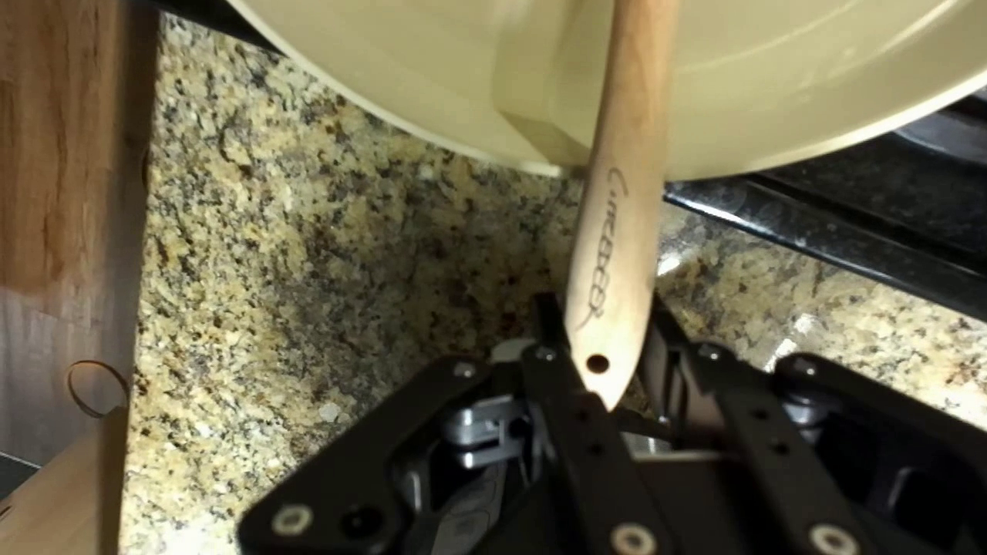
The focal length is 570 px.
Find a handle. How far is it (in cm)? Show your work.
Position in the image: (614, 251)
Endpoints: (582, 196), (660, 206)
Apparent span = sqrt((660 - 582)**2 + (206 - 196)**2) = 79 px
Physical span ~ 2.0 cm
Distance = focal length * physical span / apparent span = 570 * 2.0 / 79 = 14.4 cm
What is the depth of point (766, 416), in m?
0.098
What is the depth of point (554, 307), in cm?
15.5
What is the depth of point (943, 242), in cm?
21.5
